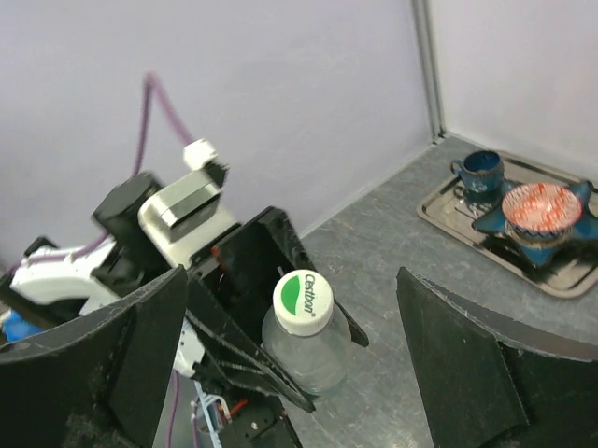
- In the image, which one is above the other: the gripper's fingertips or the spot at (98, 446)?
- The gripper's fingertips.
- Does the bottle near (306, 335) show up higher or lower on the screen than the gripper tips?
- Lower.
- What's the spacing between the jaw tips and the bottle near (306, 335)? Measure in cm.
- 6.5 cm.
